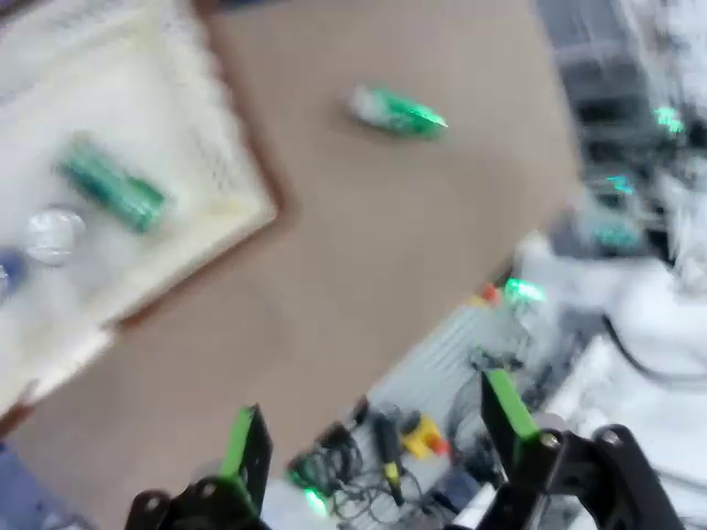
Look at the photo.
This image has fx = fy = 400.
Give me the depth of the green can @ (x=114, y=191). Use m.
The green can @ (x=114, y=191) sits about 0.339 meters away.
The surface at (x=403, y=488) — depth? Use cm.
I'd estimate 86.8 centimeters.
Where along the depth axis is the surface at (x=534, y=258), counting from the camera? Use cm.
The surface at (x=534, y=258) sits about 93.8 centimeters away.
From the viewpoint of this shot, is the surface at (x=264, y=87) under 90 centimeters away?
yes
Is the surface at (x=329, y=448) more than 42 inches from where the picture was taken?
no
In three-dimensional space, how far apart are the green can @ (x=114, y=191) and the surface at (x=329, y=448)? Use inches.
roughly 23.2 inches
